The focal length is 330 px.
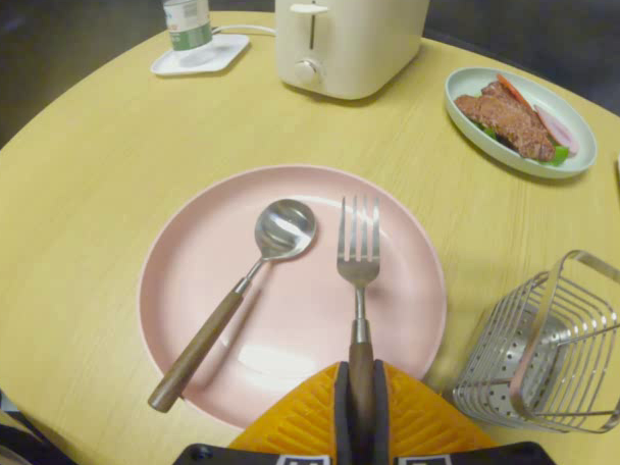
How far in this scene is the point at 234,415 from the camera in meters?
0.172

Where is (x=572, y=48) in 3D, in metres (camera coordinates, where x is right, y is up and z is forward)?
(0.442, 0.388, 0.361)

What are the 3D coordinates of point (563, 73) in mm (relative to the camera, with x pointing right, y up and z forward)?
(453, 350, 419)

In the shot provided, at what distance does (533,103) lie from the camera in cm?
33.8

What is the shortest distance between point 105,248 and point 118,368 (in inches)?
4.82

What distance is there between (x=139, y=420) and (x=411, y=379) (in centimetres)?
21.2

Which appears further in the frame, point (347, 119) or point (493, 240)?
point (347, 119)

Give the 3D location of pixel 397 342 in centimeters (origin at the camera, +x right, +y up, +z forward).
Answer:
(5.5, -8.3, 20.3)

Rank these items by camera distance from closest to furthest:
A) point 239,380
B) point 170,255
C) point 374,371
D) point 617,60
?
point 374,371, point 239,380, point 170,255, point 617,60

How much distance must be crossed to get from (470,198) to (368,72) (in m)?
0.182

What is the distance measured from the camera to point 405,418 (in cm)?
9.0

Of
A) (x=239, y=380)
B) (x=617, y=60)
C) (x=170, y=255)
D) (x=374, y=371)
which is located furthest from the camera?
(x=617, y=60)

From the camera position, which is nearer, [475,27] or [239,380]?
[239,380]

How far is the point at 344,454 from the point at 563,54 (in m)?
0.695

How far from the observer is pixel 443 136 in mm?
317

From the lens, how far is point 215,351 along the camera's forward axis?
0.692 feet

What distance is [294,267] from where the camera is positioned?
241 mm

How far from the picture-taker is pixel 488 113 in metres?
0.290

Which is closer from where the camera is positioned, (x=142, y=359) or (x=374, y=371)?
(x=374, y=371)

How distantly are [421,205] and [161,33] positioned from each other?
0.667m

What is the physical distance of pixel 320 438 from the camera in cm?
8.2

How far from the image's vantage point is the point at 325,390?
0.376 ft

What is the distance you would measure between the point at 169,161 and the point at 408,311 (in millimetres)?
273
